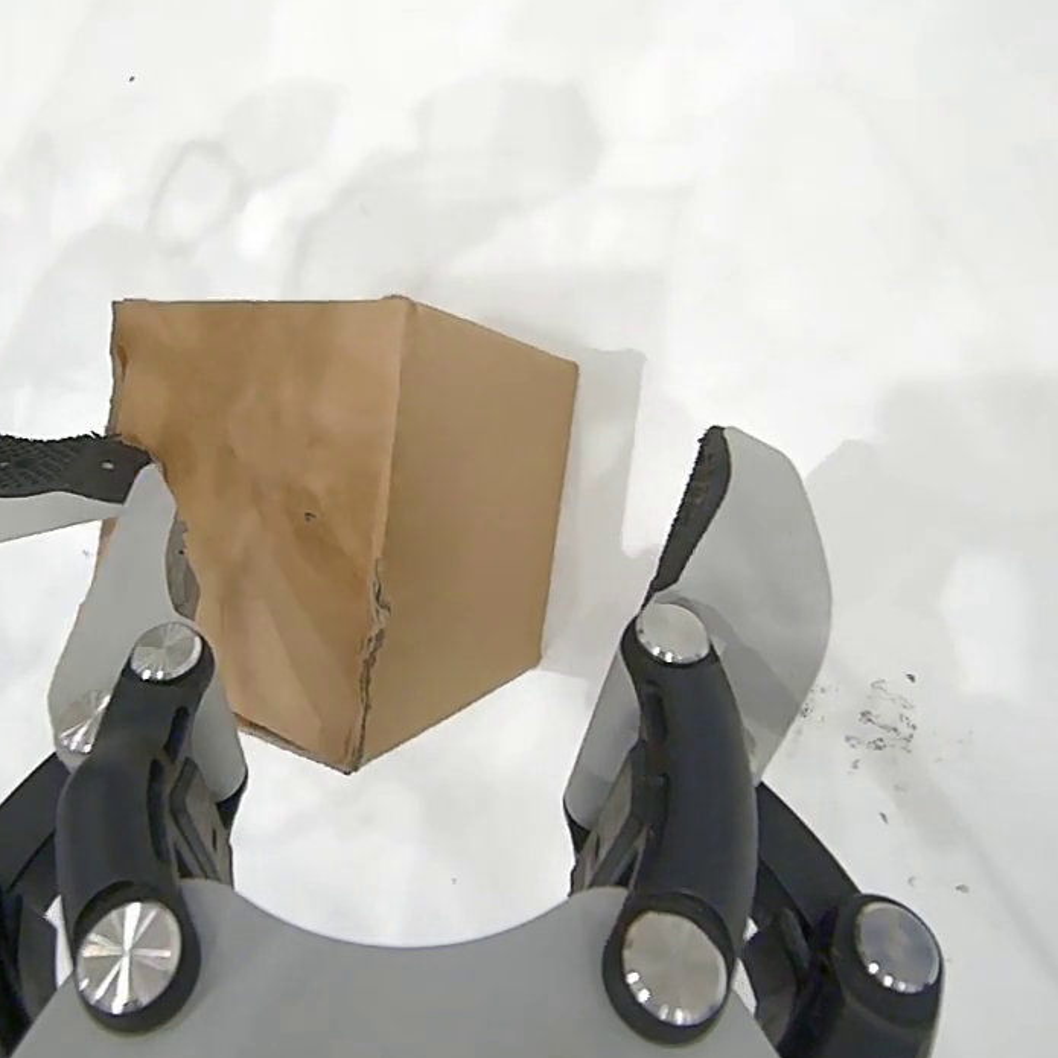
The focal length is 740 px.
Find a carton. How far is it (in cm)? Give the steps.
Location: (350, 503)
Endpoints: (344, 302), (344, 772)
Span in the image = 772 - 302 = 470 px
True span ~ 7.9 cm
Depth = focal length * true span / span in the image = 740 * 7.9 / 470 = 12.4 cm
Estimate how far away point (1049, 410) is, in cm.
13.4
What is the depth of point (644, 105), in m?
0.178
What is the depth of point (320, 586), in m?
0.125
